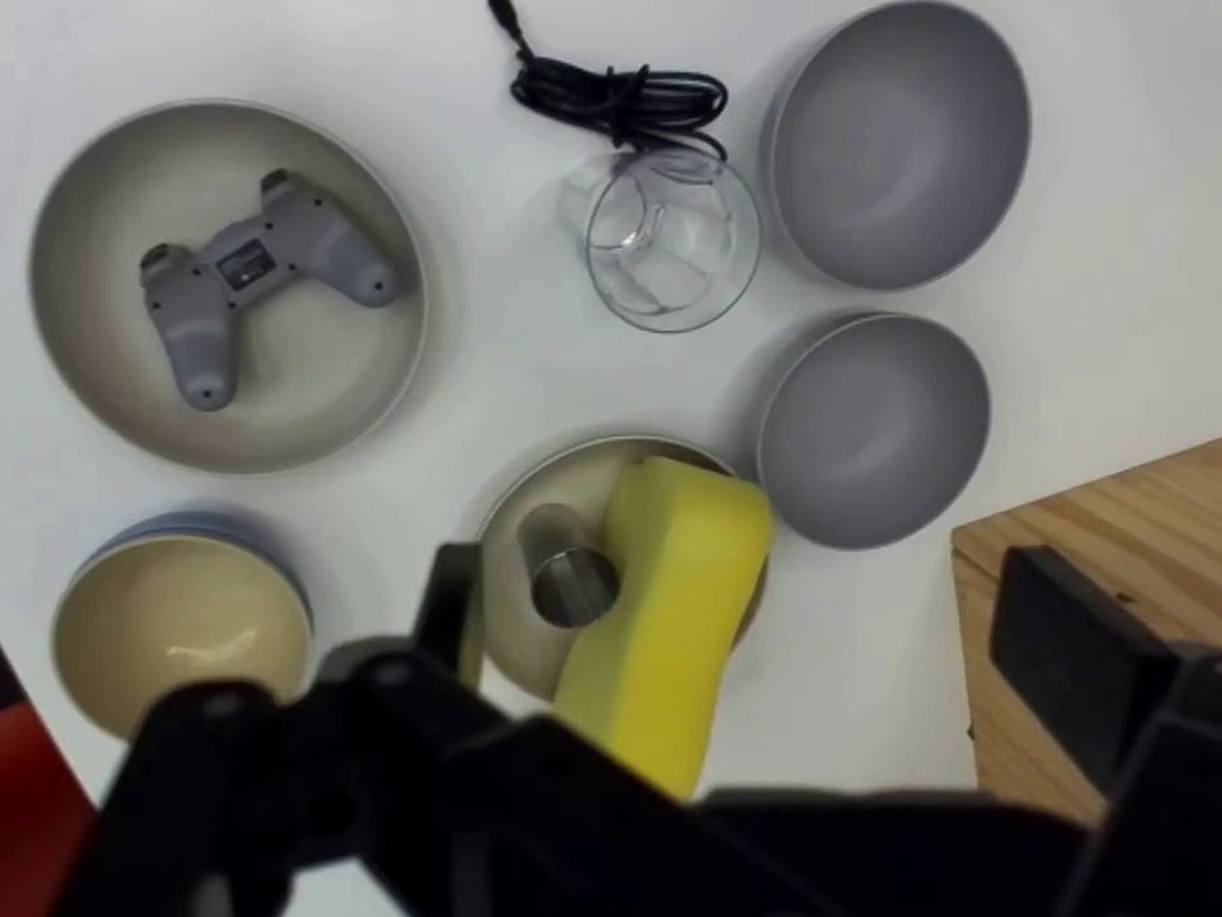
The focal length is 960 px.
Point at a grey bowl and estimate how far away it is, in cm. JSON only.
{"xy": [900, 126], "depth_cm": 63.8}
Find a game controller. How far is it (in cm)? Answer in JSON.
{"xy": [300, 240], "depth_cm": 55.5}
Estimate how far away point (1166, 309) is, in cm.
73.4
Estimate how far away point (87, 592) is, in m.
0.574
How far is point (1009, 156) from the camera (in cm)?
61.8
